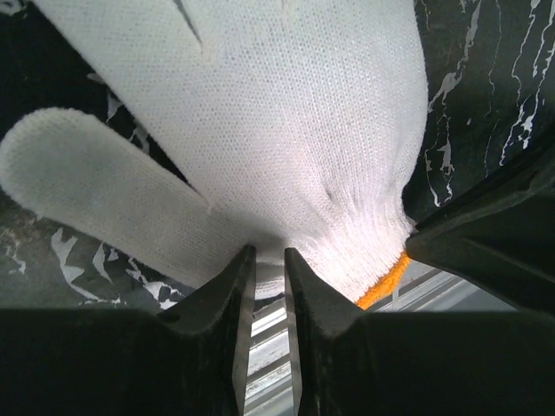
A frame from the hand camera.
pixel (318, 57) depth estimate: 115 millimetres.
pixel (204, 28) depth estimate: 99 millimetres.
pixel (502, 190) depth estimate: 131 millimetres.
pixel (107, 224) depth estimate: 110 millimetres.
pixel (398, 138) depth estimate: 142 millimetres.
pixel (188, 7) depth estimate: 96 millimetres.
